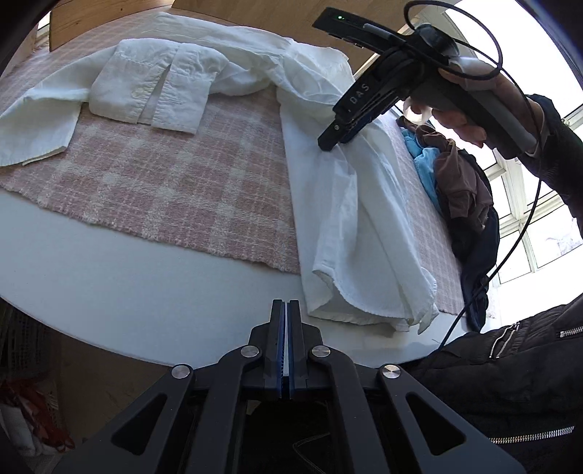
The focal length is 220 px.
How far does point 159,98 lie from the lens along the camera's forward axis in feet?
0.447

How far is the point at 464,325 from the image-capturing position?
0.364 metres

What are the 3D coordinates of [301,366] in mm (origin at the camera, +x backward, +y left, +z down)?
(-74, -5, 44)

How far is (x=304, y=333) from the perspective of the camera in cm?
9.6

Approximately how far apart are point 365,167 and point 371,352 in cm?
17.7

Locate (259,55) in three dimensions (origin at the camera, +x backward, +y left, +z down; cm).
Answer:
(-19.0, 3.3, -22.5)

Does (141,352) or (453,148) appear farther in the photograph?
(453,148)

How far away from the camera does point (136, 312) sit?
0.104 meters

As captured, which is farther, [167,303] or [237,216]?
[237,216]

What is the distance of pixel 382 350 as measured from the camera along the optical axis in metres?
0.196

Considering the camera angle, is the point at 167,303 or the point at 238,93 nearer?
the point at 167,303

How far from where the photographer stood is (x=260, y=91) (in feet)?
0.792

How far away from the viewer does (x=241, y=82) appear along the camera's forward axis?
19.2 centimetres

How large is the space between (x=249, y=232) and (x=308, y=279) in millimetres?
56

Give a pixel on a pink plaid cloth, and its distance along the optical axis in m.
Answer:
[182,174], 0.147 m

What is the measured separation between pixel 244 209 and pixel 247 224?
1.3 cm

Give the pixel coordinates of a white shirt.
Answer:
(339,218)

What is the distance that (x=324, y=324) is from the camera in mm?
170

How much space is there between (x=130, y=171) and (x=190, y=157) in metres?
0.050

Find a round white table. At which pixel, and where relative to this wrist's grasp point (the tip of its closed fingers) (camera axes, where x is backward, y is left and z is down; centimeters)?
(128, 283), offset (2.5, 9.3, -1.3)
